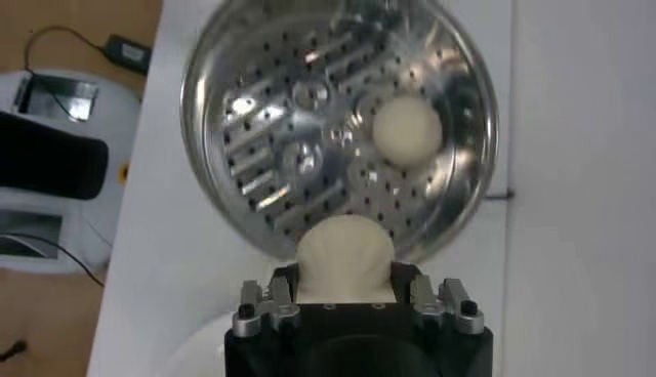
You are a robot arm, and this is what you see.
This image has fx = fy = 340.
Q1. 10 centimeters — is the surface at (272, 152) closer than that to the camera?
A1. no

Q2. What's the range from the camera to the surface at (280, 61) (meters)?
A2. 0.375 meters

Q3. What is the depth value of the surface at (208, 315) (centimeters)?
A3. 46.3 centimeters

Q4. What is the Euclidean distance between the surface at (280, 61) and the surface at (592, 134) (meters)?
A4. 0.403 meters

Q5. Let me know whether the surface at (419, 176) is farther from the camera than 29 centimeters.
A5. yes

